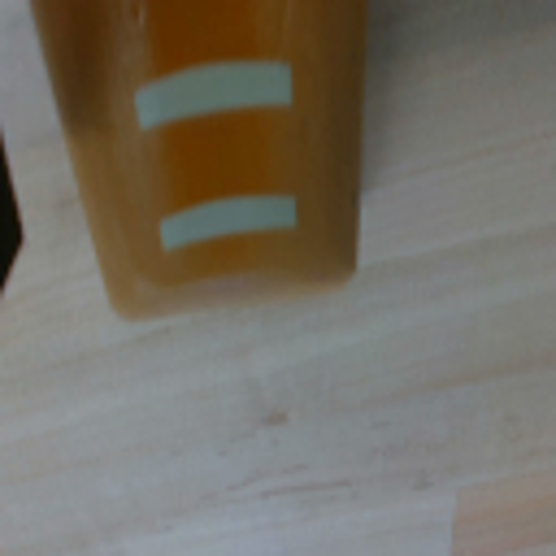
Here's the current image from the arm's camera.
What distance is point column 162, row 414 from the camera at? about 13.6 centimetres
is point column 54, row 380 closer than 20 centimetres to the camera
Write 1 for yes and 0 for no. 1
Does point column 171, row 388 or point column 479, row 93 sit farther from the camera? point column 171, row 388
